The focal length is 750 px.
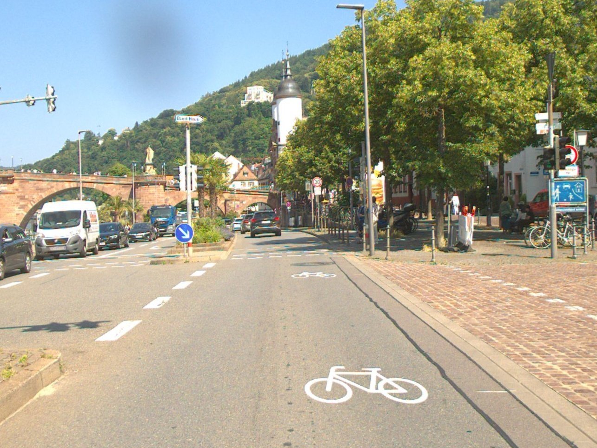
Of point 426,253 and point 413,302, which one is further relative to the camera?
point 426,253

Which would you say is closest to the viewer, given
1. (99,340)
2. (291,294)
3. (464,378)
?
(464,378)

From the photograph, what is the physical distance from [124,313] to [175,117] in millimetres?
15213

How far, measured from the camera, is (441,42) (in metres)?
21.8

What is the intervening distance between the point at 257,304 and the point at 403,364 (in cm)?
504

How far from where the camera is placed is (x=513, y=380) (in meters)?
6.55

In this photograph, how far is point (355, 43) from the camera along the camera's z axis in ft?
100.0

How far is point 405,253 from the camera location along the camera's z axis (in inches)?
907

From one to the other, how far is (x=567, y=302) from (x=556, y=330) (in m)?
2.31

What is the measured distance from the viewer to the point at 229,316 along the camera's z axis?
35.6 ft

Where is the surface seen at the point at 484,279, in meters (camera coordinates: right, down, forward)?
(3.58, 1.01, 14.53)

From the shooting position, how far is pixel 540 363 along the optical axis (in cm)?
706

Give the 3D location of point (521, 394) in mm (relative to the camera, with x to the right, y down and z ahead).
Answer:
(1784, 1298, 6066)

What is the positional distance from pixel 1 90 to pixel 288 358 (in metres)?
21.6

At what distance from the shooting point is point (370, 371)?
273 inches

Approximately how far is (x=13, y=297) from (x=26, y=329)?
18.3 ft

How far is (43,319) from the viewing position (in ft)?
36.9

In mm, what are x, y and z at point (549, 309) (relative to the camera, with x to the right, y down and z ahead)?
(3403, 1106, 10258)

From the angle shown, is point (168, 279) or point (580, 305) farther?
point (168, 279)

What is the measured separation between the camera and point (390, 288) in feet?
45.4

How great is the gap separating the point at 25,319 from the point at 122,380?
558 centimetres

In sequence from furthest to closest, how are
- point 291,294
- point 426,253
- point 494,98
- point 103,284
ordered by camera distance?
point 426,253 → point 494,98 → point 103,284 → point 291,294

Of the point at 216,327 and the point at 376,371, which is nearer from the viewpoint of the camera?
the point at 376,371
